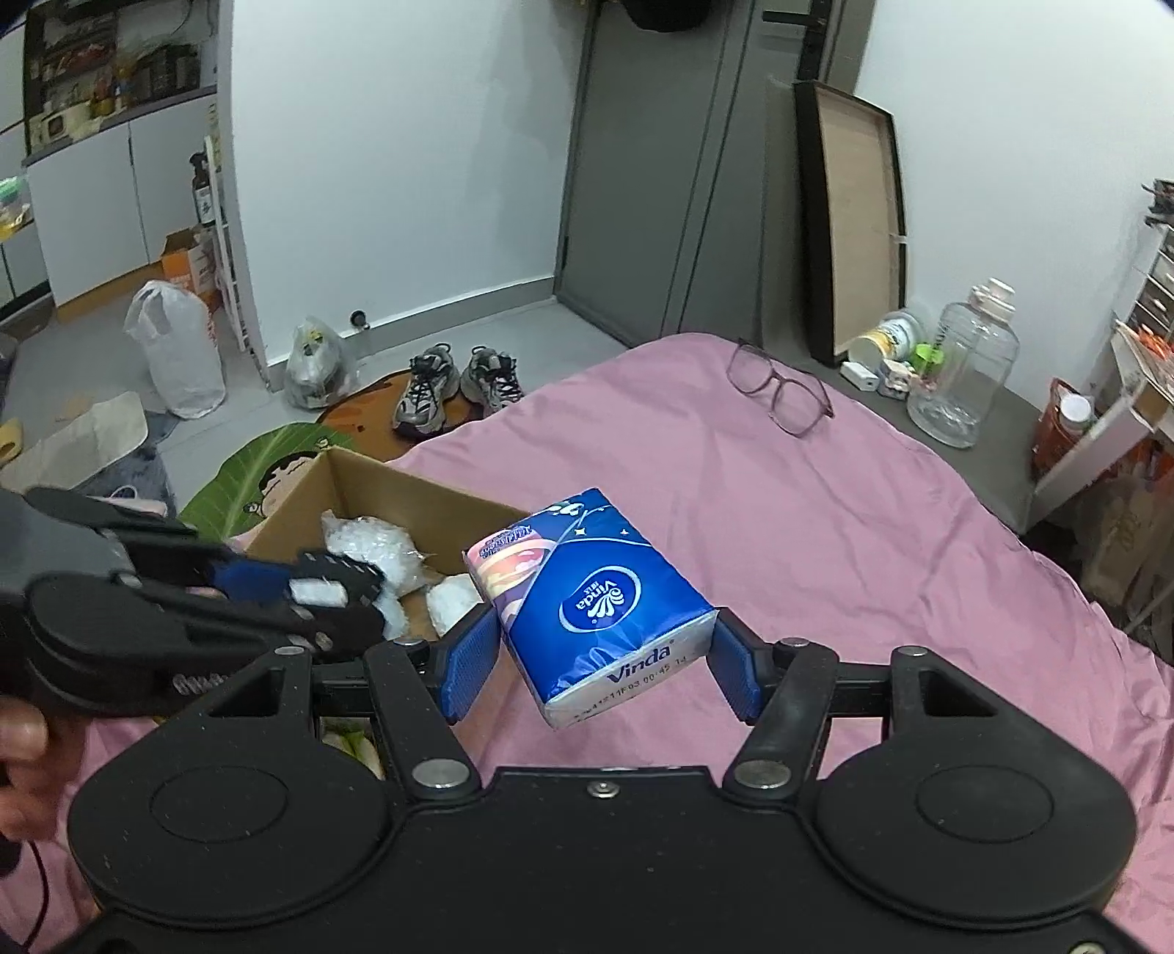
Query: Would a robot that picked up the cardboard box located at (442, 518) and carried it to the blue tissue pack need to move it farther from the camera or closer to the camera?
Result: Closer
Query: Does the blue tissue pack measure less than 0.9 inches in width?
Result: No
